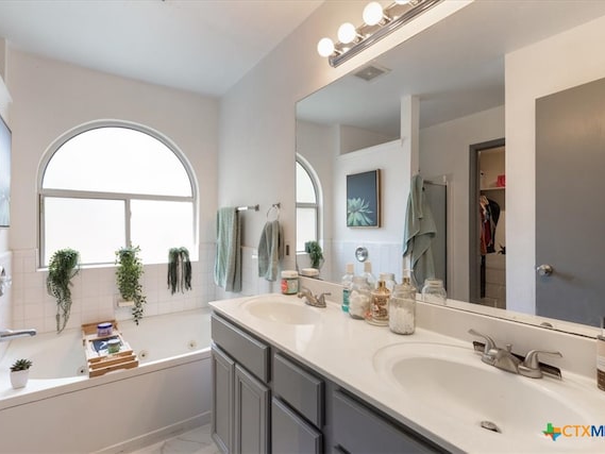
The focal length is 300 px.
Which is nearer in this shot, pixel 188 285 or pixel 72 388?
pixel 72 388

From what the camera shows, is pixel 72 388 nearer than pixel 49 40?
Yes

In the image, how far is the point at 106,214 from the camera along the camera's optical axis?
8.65 feet

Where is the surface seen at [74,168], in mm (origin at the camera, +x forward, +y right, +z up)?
(2511, -1987, 510)

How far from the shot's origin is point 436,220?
1.23 metres

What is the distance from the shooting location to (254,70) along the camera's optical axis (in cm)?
246

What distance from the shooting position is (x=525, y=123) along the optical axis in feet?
3.20

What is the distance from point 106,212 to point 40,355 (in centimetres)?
121

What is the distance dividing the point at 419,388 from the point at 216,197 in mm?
2638

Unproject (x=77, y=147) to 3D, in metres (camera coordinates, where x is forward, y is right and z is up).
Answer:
(2.51, -1.97, 0.70)

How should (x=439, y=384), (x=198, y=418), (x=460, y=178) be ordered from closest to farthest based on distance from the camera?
(x=439, y=384) → (x=460, y=178) → (x=198, y=418)

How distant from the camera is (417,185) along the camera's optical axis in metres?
1.29

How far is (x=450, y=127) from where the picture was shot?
3.87 ft

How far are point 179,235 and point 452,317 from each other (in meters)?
2.64

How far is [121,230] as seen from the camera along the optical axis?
2.69m

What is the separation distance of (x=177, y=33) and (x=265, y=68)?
66 cm

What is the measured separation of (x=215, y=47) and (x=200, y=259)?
192 cm

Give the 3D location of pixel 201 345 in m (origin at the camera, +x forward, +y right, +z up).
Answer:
(2.64, -0.92, -1.07)

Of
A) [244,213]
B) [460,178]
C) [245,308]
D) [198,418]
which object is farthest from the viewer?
[244,213]

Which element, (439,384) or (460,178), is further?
(460,178)

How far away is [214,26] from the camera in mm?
1954

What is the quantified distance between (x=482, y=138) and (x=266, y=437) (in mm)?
1413

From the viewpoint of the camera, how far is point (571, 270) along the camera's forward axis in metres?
0.91
